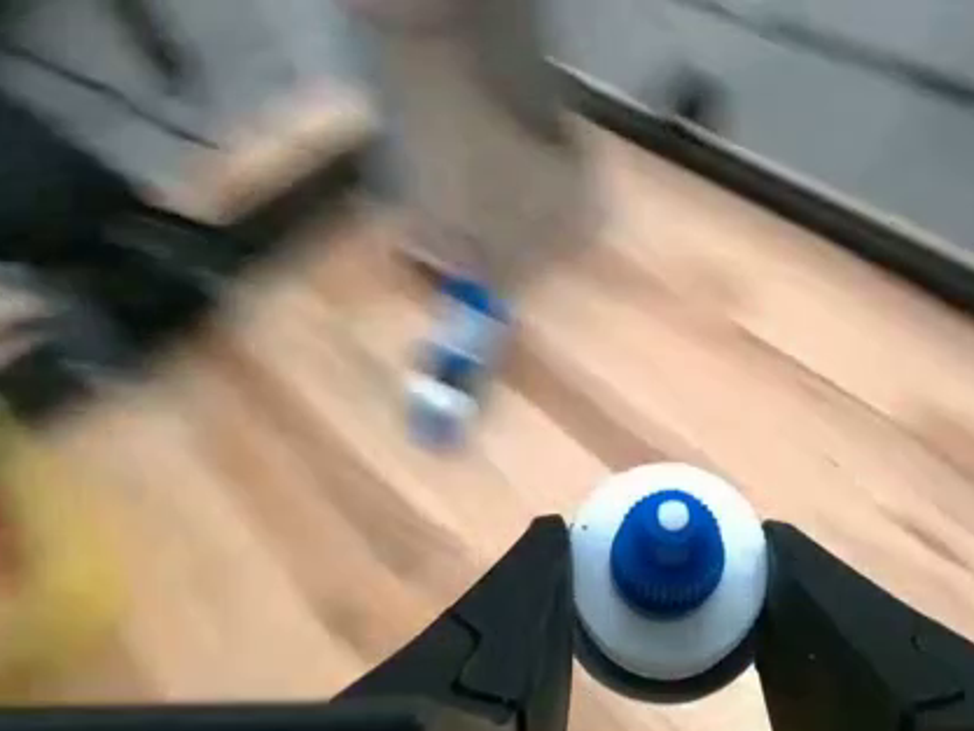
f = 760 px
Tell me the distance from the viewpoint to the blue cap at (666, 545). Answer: 8.7 centimeters
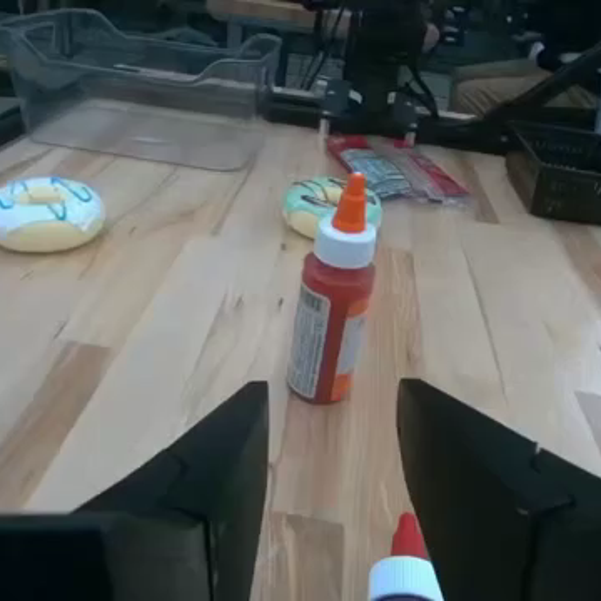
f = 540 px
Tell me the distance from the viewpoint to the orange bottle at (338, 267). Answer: 24.3 centimeters
